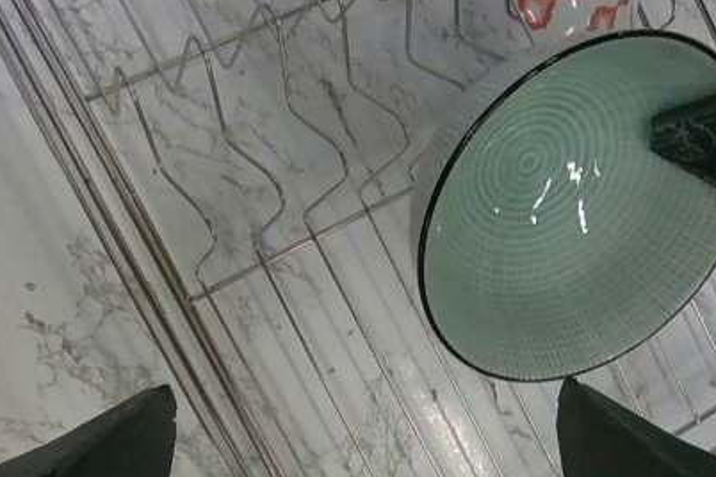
Would nudging the camera leftward bring the green bowl at <565, 242> closer to the middle of the view?
1: no
2: yes
=> 1
Turning the photo upside down by flipping it top to bottom, on which side would the dish rack at <237, 59> appear, left or right?
1: left
2: right
=> 1
